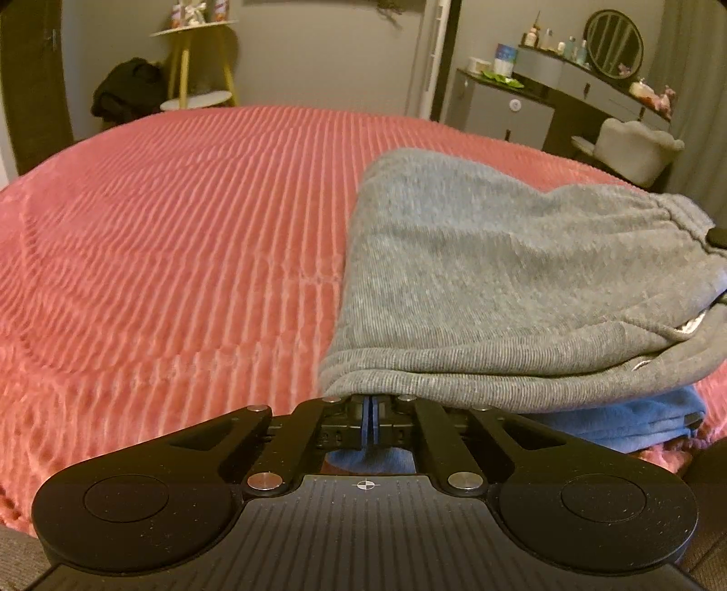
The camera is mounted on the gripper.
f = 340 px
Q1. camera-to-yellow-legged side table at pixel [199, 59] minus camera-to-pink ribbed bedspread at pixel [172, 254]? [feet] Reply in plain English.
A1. About 3.9 ft further away.

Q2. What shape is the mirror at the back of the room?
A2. Round or oval

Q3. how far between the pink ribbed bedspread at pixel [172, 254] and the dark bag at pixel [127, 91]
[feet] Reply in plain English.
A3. The distance is about 5.9 ft.

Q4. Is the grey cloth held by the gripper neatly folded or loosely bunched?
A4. Loosely bunched

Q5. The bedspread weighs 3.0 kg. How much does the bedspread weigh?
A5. The bedspread weighs 3.0 kg.

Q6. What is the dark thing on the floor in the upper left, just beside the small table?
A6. It is a dark, crumpled bag or bundle of cloth.

